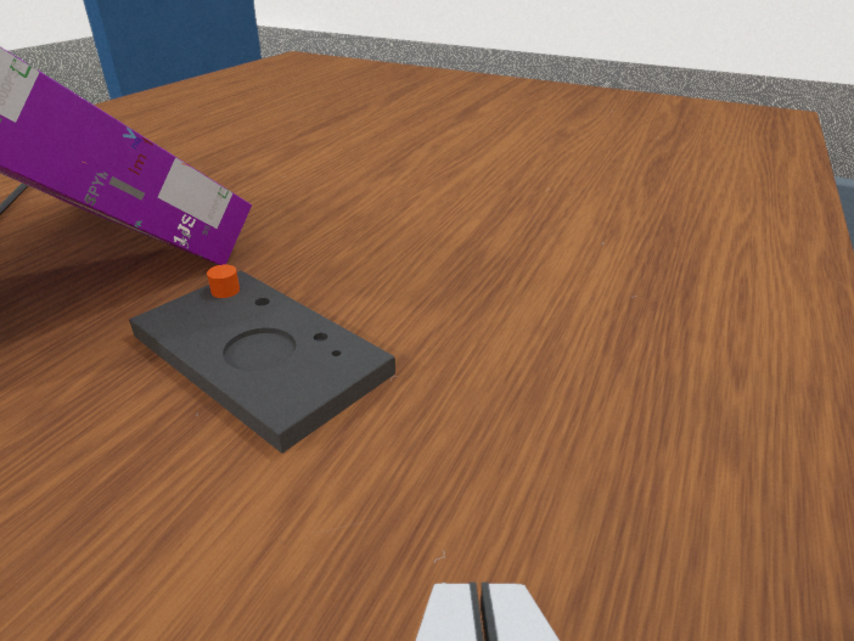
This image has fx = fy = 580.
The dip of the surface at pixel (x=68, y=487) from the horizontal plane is 0 degrees.
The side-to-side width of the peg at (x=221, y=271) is 1.5 centimetres.
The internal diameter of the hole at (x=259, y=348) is 3.5 centimetres.
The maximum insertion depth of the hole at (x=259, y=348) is 0.3 centimetres.
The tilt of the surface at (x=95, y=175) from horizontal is 90 degrees.
